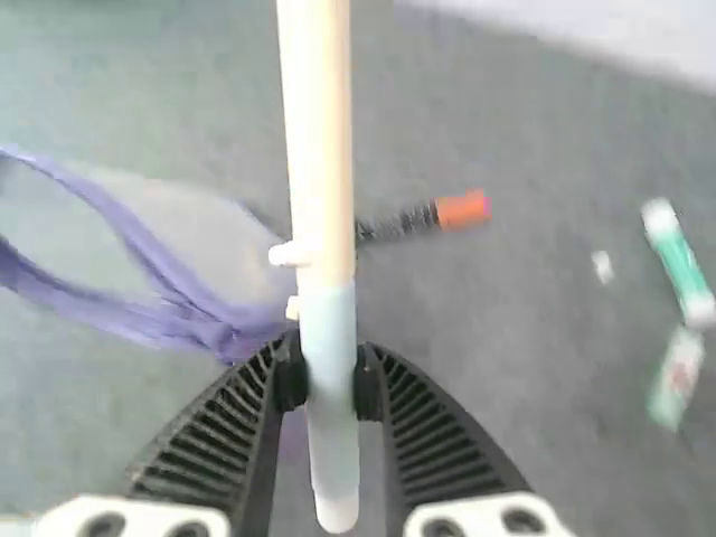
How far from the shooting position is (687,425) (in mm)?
309

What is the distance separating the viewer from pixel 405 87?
1.554 ft

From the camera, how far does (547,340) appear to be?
1.133ft

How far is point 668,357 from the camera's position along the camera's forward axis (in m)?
0.33

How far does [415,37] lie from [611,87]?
0.19 metres

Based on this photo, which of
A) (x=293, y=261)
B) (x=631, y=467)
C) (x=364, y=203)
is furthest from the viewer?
(x=364, y=203)

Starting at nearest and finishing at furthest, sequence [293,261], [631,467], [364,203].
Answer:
[293,261] < [631,467] < [364,203]

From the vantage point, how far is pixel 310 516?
12.37 inches

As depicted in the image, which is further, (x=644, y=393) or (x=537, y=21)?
(x=537, y=21)

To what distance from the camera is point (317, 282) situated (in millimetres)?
117

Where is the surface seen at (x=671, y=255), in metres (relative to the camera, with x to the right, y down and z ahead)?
(0.217, -0.005, 0.347)

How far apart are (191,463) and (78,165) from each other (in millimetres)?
471

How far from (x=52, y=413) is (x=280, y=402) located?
33.0 cm

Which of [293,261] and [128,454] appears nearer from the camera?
[293,261]

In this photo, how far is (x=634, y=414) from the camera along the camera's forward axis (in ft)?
1.04

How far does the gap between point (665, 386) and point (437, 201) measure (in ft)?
0.66

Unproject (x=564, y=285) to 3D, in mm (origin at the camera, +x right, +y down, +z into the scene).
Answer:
(150, 16, 362)

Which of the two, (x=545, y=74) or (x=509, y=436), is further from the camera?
(x=545, y=74)

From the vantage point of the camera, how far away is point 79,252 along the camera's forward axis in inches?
17.07

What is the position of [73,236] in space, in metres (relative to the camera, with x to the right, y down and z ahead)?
(-0.242, -0.023, 0.442)

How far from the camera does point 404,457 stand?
0.309 ft

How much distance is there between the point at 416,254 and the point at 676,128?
0.23 meters

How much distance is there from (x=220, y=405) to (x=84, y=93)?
53.6 cm
